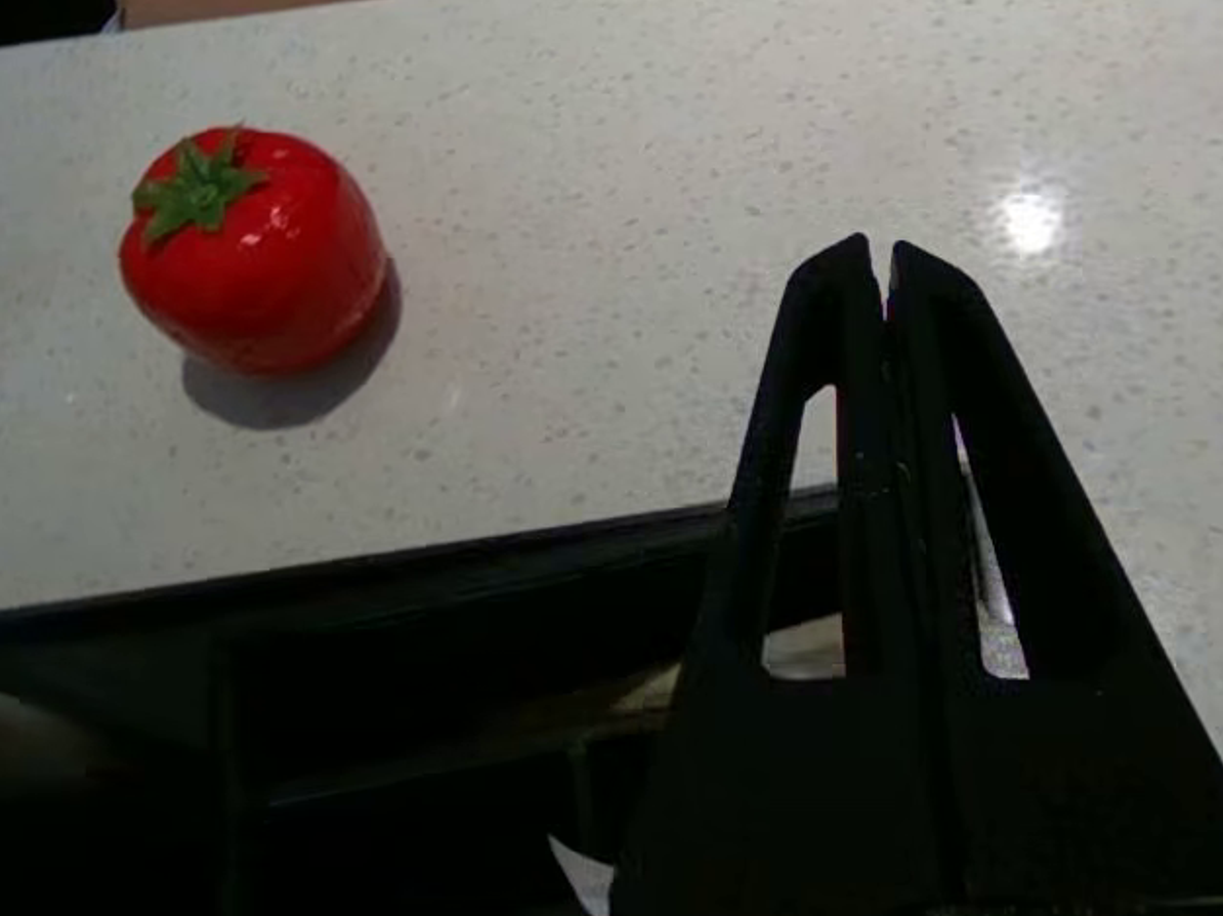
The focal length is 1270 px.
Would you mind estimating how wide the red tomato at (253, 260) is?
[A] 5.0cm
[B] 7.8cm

B

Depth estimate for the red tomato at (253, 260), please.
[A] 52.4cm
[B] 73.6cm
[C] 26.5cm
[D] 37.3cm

D

